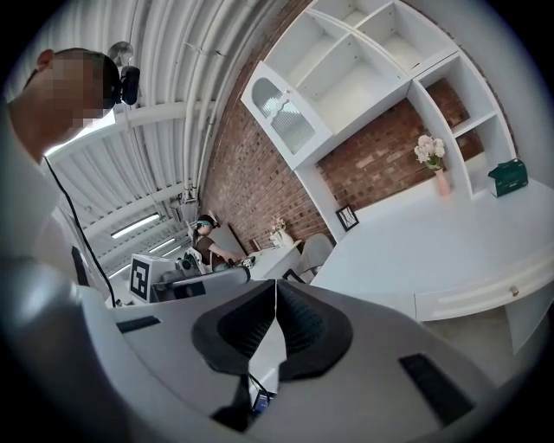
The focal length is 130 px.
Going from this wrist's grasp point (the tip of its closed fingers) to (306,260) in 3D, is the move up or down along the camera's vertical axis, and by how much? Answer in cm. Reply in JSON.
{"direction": "down", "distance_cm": 33.7}

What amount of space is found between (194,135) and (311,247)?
6.848 ft

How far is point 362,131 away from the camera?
62.1cm

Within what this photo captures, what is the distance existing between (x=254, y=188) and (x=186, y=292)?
1.52 metres

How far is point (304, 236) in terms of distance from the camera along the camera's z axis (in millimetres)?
1333

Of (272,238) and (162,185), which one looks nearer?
(272,238)

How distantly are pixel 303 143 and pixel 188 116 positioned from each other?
1432 millimetres

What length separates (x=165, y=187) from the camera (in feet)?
7.88

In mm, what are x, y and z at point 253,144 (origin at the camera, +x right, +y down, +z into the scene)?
(-250, -778, 1272)

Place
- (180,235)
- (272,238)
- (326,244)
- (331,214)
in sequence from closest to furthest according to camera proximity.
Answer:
1. (331,214)
2. (326,244)
3. (272,238)
4. (180,235)

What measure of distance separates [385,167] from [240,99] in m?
1.52

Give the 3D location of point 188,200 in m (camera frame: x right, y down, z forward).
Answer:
(-2.131, -0.431, 2.791)

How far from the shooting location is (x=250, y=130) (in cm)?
120.4

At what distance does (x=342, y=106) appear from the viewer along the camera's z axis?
0.57 meters

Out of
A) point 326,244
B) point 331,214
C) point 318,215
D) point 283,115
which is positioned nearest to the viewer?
point 283,115

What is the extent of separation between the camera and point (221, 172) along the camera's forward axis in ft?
6.51

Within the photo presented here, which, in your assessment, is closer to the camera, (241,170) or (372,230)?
(372,230)

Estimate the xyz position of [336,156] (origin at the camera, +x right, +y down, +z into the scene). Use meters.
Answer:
(0.406, -0.424, 0.800)

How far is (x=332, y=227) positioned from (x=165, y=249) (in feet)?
17.50

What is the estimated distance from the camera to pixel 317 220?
44.93 inches

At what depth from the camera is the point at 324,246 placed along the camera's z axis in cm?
100.2

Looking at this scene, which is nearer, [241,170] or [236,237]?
[241,170]

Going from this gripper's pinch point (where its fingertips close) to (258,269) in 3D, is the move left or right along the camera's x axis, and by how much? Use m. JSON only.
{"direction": "left", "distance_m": 0.172}

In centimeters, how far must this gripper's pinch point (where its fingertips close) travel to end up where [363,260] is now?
54.3

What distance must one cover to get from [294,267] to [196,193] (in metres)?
2.81

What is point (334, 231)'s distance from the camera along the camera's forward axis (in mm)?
736

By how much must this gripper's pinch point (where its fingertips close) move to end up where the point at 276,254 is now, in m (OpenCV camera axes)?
(0.005, 0.335, 1.246)
